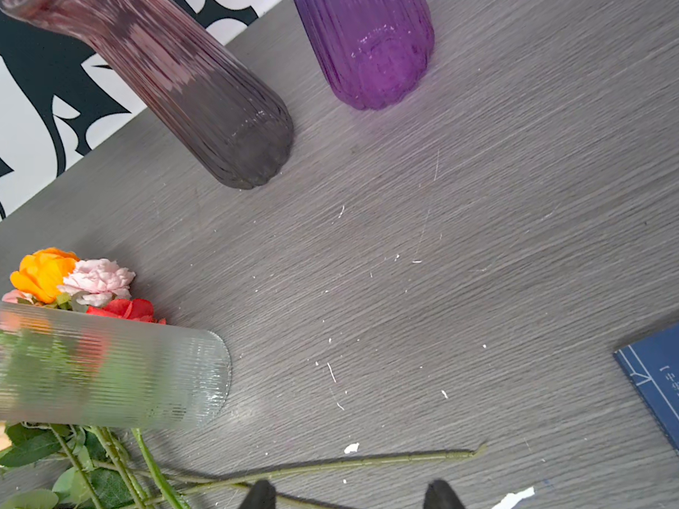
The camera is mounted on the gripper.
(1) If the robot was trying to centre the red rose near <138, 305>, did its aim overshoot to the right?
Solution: yes
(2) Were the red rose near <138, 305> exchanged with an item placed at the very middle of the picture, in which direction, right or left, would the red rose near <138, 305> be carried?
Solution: right
